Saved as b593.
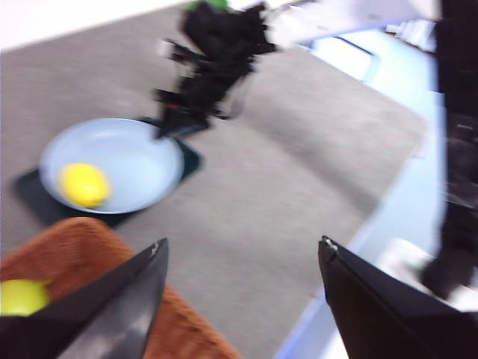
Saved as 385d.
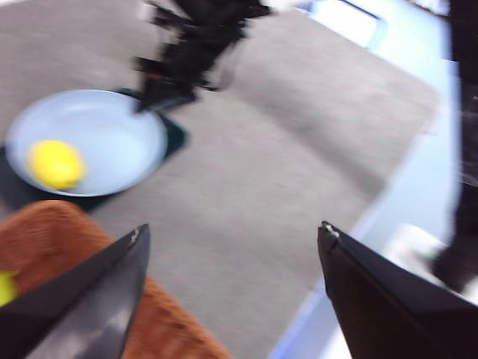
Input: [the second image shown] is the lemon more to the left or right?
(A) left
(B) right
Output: A
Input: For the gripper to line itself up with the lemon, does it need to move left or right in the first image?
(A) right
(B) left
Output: B
